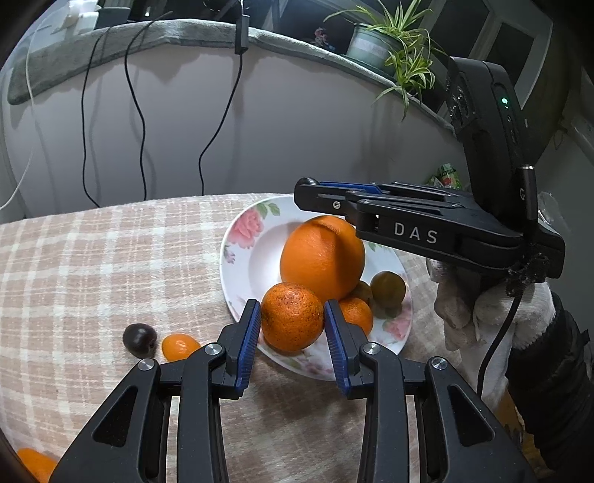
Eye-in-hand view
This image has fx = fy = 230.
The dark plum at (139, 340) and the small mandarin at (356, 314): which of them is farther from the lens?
small mandarin
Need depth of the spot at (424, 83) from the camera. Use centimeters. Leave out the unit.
24.5
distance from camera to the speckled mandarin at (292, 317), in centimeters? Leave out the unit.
11.0
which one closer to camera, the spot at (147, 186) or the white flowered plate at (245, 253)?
white flowered plate at (245, 253)
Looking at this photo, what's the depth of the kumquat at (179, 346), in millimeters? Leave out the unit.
120
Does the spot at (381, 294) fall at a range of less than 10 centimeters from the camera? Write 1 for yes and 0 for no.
0
